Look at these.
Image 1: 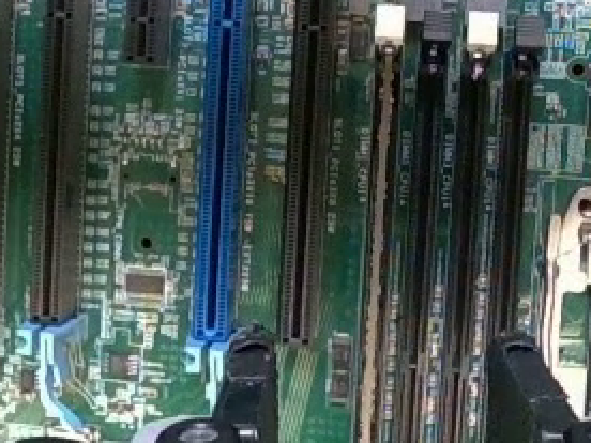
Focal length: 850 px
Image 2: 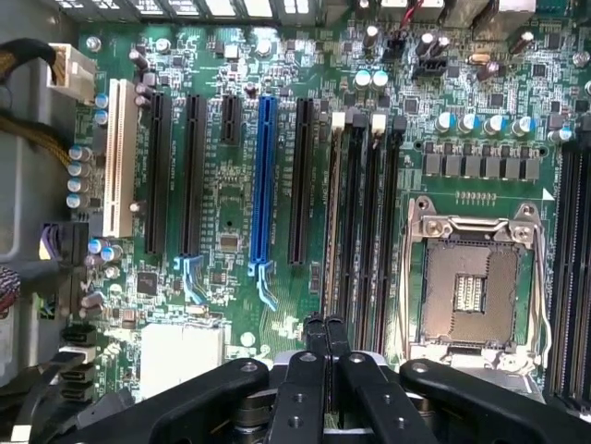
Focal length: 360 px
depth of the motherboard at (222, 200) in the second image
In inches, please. 8.2
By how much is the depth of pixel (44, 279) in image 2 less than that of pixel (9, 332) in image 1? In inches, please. 2.7
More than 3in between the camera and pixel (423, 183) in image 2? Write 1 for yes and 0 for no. 1
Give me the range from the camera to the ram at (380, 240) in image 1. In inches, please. 7.9
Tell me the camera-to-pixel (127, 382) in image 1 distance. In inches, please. 8.7
